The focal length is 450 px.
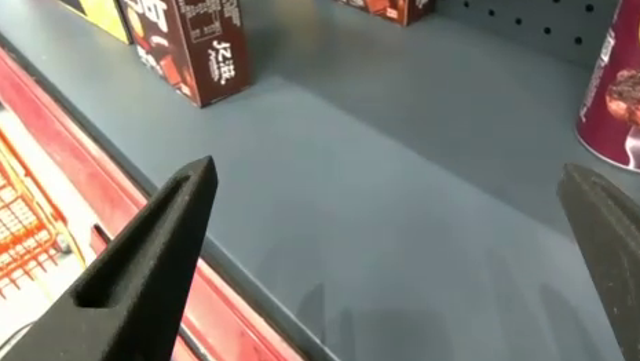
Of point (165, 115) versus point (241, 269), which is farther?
point (165, 115)

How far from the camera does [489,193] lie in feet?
0.816

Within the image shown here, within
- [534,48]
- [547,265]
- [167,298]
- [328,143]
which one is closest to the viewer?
[167,298]

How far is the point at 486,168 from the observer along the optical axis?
0.265 meters

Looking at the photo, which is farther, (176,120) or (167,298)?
(176,120)

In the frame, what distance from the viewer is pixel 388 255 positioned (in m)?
0.225

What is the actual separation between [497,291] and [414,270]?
0.040 metres

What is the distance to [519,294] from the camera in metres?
0.201

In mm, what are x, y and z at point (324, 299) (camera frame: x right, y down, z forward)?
(2, 55, 208)

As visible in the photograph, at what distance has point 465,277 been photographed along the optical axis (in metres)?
0.212

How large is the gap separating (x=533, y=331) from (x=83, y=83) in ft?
1.192

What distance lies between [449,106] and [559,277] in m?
0.154

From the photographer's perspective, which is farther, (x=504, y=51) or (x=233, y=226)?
(x=504, y=51)

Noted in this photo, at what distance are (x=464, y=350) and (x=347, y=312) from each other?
0.053 m

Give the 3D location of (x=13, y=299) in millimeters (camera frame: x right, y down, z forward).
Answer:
(-797, 312, 1241)

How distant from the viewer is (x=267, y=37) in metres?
0.419

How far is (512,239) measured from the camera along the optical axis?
0.738 ft

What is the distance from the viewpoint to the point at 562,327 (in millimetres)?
185

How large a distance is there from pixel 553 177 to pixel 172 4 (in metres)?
0.262

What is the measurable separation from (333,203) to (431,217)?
0.178 ft

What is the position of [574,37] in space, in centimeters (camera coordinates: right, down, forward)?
(22.3, -12.5, 37.8)

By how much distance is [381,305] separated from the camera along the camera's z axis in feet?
0.670

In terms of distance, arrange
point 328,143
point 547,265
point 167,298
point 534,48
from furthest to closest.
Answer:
point 534,48 > point 328,143 > point 547,265 > point 167,298
